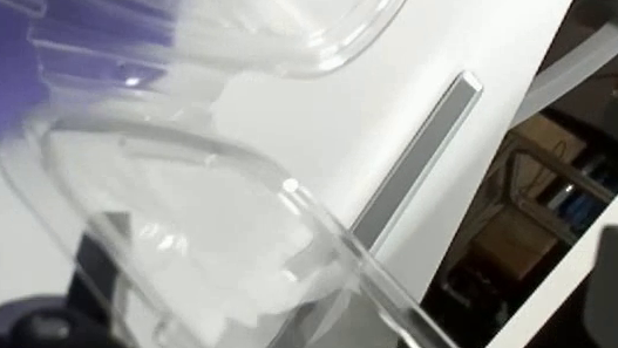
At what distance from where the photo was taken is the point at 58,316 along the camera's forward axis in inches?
4.51

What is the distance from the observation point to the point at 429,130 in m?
0.520

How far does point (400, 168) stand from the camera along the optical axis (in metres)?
0.521

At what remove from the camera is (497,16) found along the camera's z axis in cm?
50.5

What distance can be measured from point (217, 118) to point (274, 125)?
45mm

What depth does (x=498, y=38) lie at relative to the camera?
0.525 m

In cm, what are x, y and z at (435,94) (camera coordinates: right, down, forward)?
(7.2, -4.6, 50.8)

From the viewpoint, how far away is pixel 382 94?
0.453 m

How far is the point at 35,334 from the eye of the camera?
11.0 centimetres

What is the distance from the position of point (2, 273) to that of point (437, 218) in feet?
1.222

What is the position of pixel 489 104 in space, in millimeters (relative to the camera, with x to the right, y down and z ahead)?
(117, -46, 583)

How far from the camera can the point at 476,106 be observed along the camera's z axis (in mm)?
563

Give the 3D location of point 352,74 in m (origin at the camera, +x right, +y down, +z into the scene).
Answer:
(0.020, -0.048, 0.414)

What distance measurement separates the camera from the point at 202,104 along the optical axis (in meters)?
0.328
